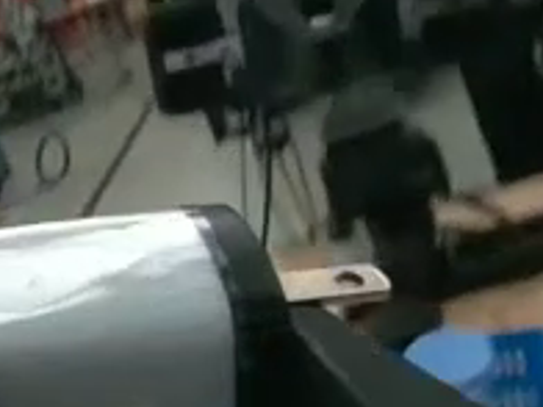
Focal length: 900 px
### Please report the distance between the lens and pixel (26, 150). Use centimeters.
It's about 507.7cm away.

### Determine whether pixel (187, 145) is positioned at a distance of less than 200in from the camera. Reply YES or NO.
YES

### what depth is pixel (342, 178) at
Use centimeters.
Roughly 71.9cm from the viewpoint.

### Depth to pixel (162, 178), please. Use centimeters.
384.0cm.

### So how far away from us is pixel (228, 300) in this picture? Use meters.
0.098m, roughly.

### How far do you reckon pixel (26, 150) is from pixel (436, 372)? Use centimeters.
~484.1cm

